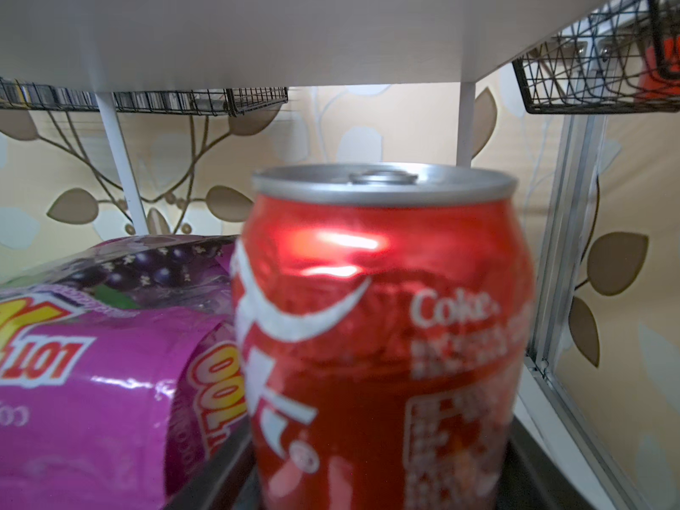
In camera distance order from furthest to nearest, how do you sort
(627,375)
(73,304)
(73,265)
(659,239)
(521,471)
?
1. (627,375)
2. (659,239)
3. (73,265)
4. (73,304)
5. (521,471)

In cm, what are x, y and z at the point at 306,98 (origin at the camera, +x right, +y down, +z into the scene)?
(-4.1, -19.4, 38.0)

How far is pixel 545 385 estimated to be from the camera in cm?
37.2

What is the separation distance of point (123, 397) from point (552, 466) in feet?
0.371

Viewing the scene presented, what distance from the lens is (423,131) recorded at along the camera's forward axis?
0.369 m

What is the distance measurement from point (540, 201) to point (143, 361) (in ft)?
1.485

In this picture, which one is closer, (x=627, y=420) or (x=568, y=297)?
(x=627, y=420)

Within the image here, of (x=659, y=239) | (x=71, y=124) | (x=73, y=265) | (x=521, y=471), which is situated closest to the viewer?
(x=521, y=471)

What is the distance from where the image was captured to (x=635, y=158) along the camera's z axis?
265 mm

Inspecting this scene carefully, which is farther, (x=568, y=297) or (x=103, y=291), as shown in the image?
(x=568, y=297)

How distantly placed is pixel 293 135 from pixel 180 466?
14.50 inches

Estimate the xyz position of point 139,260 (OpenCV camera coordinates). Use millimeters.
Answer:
(-92, 2, 148)

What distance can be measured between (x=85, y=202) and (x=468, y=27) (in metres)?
0.574

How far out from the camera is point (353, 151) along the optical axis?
1.286 feet

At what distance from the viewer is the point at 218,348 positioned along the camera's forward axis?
0.111m

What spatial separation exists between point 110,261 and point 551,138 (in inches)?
18.08

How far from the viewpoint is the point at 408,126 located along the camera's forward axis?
370 millimetres

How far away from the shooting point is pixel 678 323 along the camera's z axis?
225 mm

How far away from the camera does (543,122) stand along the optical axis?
34.2 cm

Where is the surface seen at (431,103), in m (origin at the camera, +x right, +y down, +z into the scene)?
(0.122, -0.186, 0.357)

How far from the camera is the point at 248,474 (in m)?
0.070

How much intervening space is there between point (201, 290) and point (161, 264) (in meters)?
0.022

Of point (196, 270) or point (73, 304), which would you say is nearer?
point (73, 304)
